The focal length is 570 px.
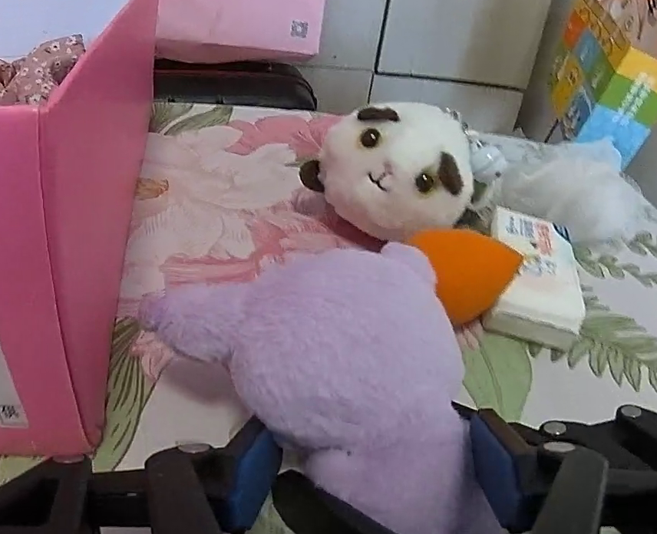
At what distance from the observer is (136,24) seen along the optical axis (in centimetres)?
21.5

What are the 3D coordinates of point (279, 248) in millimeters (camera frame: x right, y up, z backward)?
(-23, 9, -269)

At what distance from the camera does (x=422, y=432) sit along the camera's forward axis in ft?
0.43

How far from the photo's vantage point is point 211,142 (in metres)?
0.35

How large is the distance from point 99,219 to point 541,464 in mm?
142

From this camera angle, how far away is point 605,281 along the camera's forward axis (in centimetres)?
29.0

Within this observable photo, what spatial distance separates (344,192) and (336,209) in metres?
0.02

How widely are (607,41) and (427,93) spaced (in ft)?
1.46

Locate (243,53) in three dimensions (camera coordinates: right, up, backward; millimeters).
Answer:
(-133, 328, -833)

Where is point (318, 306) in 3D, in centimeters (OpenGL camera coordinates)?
(-0.3, -1.0, -14.2)

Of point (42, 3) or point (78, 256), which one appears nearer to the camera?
point (78, 256)

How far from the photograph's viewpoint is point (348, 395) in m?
0.13

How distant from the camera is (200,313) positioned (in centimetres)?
14.9

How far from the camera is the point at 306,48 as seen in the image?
832mm

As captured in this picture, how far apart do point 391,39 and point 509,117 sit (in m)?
0.34

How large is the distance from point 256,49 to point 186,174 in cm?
58.3

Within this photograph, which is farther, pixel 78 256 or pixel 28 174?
pixel 78 256

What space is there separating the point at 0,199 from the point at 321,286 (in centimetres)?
8.1

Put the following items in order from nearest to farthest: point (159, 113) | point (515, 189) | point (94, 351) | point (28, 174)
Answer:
point (28, 174)
point (94, 351)
point (515, 189)
point (159, 113)

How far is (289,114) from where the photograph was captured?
0.41m

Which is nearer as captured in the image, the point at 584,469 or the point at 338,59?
the point at 584,469

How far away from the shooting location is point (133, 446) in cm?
16.7

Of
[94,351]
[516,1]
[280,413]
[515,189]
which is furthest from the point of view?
[516,1]
